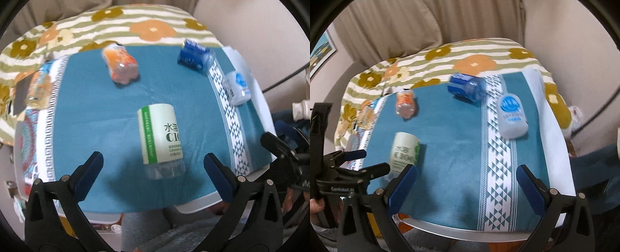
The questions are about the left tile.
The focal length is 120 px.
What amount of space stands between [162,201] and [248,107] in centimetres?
33.5

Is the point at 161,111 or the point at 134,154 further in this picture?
the point at 134,154

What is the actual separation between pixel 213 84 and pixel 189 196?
0.276m

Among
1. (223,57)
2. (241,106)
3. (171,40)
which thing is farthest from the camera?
(171,40)

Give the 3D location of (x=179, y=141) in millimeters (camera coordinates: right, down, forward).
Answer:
(36, 33, 168)

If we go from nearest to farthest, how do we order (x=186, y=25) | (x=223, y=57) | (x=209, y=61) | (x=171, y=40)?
(x=209, y=61)
(x=223, y=57)
(x=171, y=40)
(x=186, y=25)

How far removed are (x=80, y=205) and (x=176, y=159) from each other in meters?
0.209

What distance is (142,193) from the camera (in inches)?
7.19

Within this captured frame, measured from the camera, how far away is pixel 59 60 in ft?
0.810

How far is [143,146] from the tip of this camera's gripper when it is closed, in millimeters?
41

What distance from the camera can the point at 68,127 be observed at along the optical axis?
20.2 cm

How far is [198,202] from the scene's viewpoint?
0.177m

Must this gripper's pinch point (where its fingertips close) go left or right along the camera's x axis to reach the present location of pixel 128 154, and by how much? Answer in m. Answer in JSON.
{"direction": "left", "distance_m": 0.046}

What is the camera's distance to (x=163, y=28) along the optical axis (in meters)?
0.615

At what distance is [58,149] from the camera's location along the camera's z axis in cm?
18.4

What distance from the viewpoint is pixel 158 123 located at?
164 millimetres

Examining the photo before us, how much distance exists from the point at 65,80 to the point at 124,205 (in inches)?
12.42

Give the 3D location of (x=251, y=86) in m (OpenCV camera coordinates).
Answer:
(0.289, -0.096, 0.258)

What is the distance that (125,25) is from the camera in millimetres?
585

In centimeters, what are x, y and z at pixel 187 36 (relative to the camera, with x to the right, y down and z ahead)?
(21.2, -52.5, 61.0)

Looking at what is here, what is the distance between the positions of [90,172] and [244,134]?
1.107 ft

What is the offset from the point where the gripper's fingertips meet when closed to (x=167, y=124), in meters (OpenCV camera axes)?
(0.019, -0.026, 0.035)

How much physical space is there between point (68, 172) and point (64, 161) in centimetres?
2.3

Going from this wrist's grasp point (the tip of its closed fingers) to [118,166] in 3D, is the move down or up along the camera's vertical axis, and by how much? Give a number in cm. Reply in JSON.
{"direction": "down", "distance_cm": 4.9}

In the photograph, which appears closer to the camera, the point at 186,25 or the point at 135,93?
the point at 135,93

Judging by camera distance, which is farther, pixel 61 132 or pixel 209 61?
pixel 209 61

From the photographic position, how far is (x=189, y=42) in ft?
0.777
